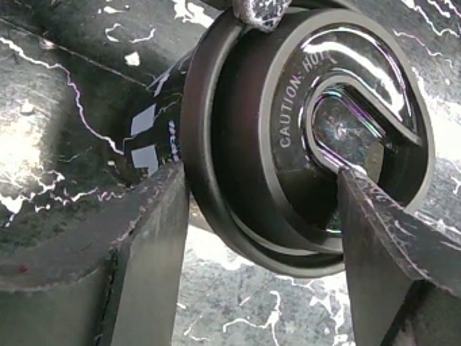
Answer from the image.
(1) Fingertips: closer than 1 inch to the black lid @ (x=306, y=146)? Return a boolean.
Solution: true
